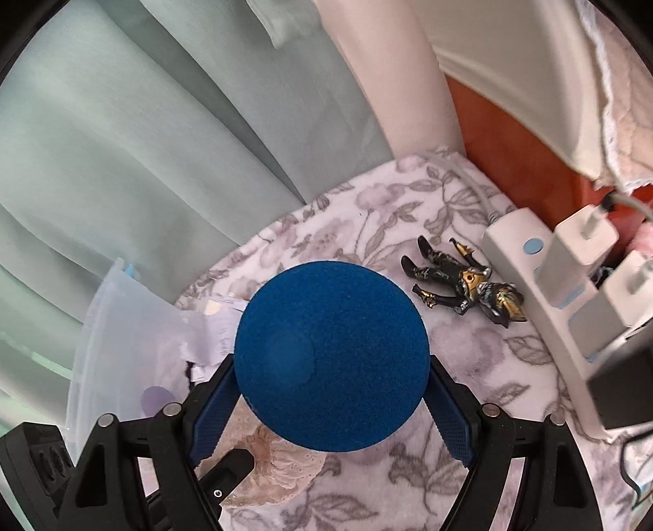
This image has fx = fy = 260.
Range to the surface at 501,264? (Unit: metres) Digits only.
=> 0.161
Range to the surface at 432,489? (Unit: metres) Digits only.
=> 0.116
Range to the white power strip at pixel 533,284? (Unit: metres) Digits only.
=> 0.131
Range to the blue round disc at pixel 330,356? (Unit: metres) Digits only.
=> 0.075
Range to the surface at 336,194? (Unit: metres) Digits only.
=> 0.329
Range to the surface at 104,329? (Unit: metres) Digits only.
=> 0.194
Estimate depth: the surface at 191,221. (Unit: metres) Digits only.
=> 0.318
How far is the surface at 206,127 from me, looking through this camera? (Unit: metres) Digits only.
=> 0.210
